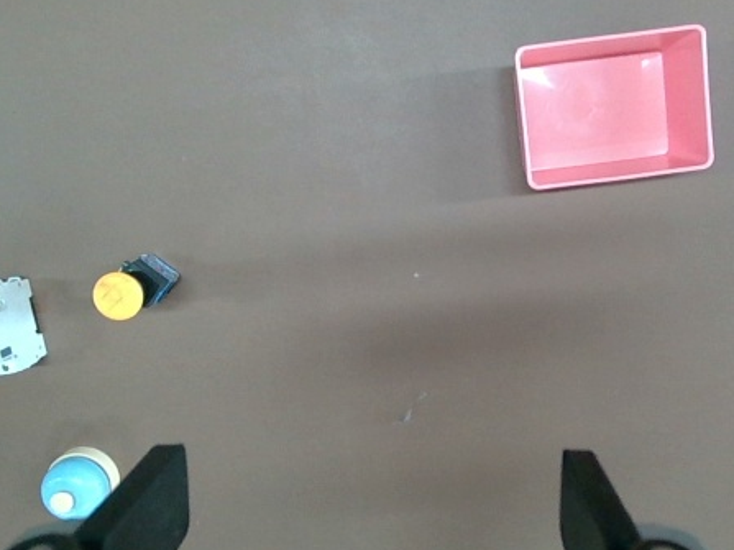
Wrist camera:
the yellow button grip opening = 3.7 cm
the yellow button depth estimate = 49.4 cm
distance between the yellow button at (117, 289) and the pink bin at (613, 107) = 43.4 cm
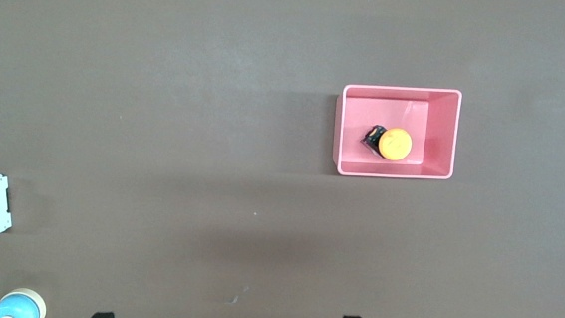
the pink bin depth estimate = 53.1 cm
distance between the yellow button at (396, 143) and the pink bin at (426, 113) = 11.3 cm
